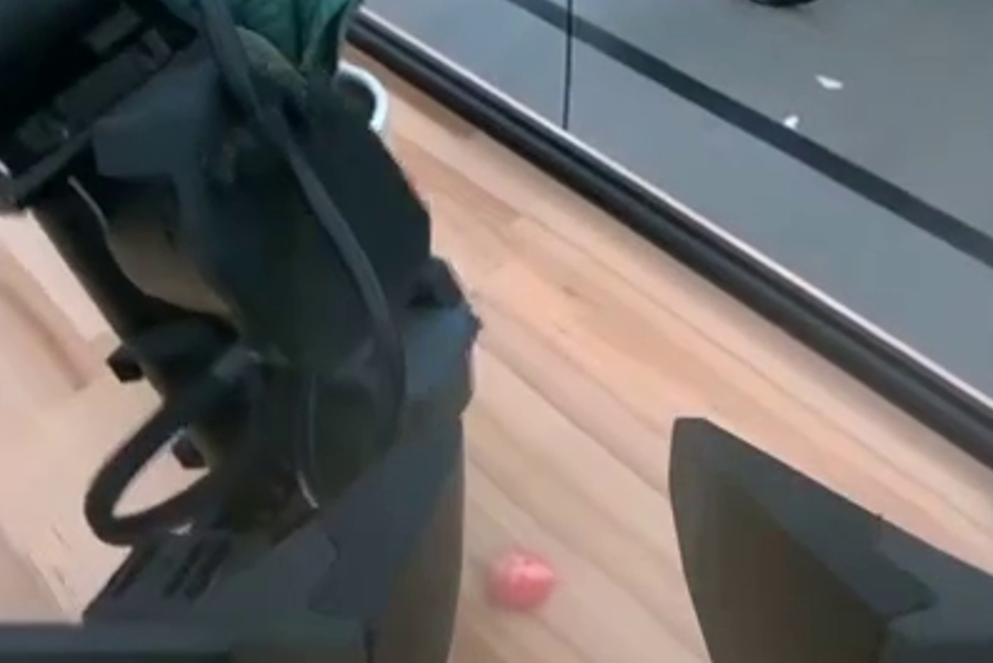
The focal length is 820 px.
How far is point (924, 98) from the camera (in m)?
1.950
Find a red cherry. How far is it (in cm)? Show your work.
Position in the image: (521, 576)
Endpoints: (488, 580), (554, 580)
Apparent span = 554 - 488 = 66 px
True span ≈ 3.3 cm
Depth = focal length * true span / apparent span = 820 * 3.3 / 66 = 41.0 cm
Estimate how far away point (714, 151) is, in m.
1.865
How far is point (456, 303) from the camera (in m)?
0.287
